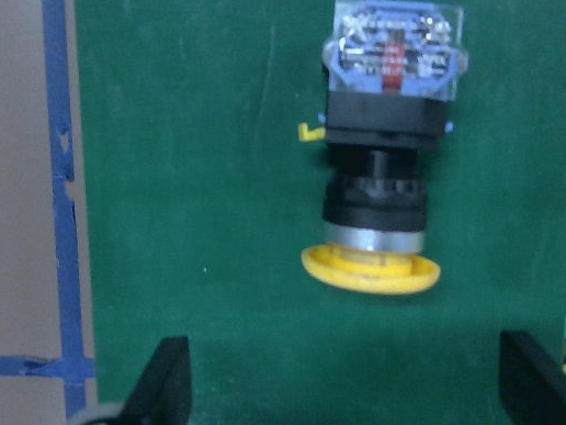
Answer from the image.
the yellow cap seen at column 369, row 271 length (cm)	3.9
distance from camera to the yellow cap seen at column 369, row 271 (cm)	13.5
